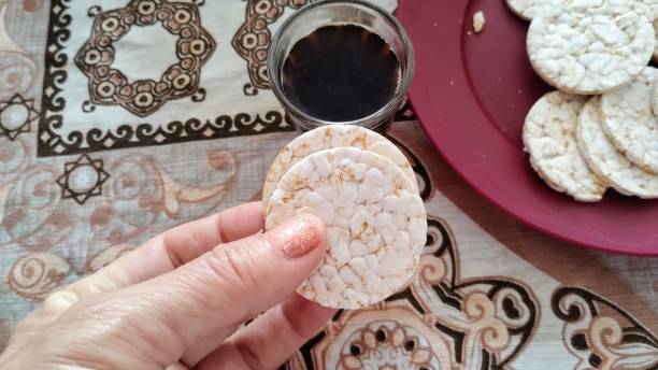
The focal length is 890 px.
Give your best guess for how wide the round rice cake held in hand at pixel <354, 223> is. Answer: It measures about 2.5 inches.
